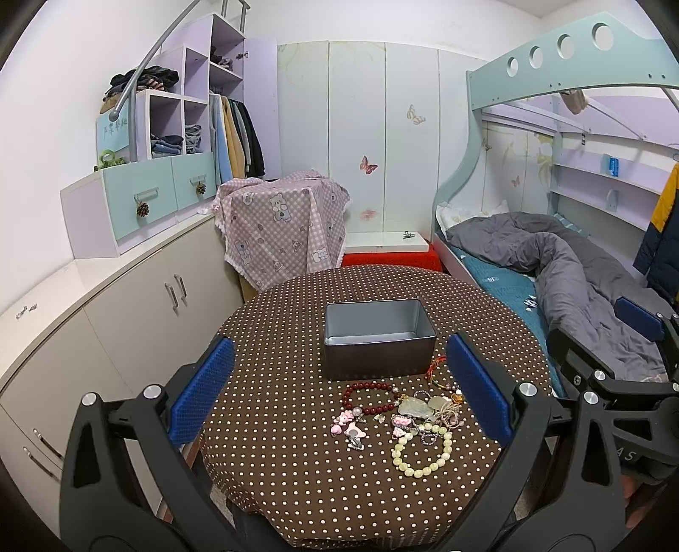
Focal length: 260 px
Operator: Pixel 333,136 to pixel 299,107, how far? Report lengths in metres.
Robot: Just about 0.32 m.
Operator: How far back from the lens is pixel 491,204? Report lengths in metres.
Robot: About 1.76 m.
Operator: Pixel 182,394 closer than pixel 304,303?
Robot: yep
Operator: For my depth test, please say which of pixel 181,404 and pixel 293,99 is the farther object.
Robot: The more distant is pixel 293,99.
